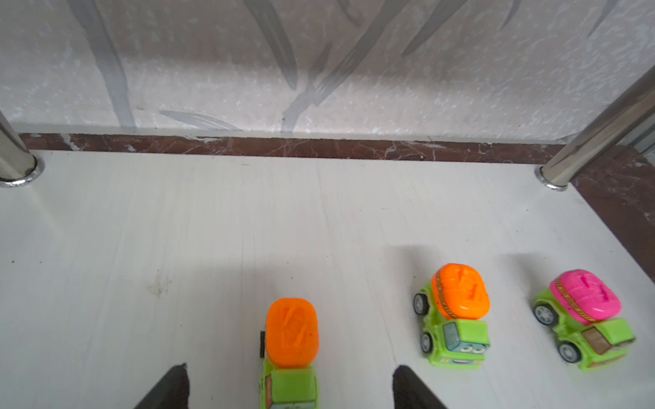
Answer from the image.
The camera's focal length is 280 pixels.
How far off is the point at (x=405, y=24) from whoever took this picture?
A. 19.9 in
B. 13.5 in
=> B
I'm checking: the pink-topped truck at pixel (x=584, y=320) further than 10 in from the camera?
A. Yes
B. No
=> B
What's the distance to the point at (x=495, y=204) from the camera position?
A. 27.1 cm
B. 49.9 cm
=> A
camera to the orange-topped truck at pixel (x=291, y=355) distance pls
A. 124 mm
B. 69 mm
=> A
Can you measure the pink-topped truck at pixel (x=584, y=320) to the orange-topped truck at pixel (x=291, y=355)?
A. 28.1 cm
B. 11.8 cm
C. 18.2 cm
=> C
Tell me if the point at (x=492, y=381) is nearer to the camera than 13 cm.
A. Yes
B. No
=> B
